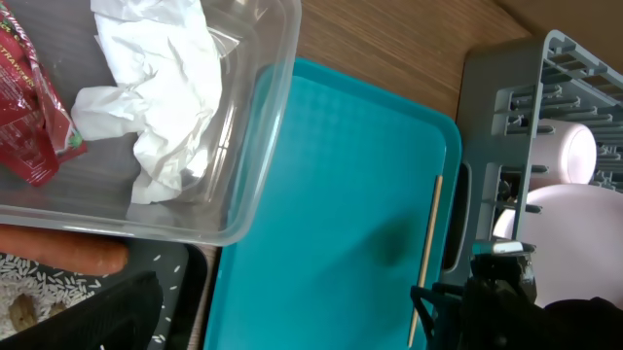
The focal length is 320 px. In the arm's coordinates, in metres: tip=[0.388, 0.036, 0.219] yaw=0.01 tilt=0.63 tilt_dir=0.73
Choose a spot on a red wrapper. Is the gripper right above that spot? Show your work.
Red wrapper: at (42, 142)
Going straight down, the gripper lands at: (196, 199)
Error right in the image ≈ -0.104 m
Error up in the image ≈ 0.049 m
Image right, in the arm's axes = (cos(yaw), sin(yaw)) = (cos(0.01), sin(0.01)) = (1.000, 0.010)
Image up, in the arm's axes = (-sin(yaw), cos(yaw)) = (-0.010, 1.000)
Move = error right * image right + error up * image up = -0.104 * (1.000, 0.010) + 0.049 * (-0.010, 1.000) = (-0.104, 0.048) m
Goal = tip + move = (0.388, 0.036) + (-0.104, 0.048) = (0.284, 0.084) m
Length of the move = sqrt((-0.104)^2 + 0.048^2) = 0.115 m
Lined up (within 0.02 m)? 0.115 >= 0.02, so no
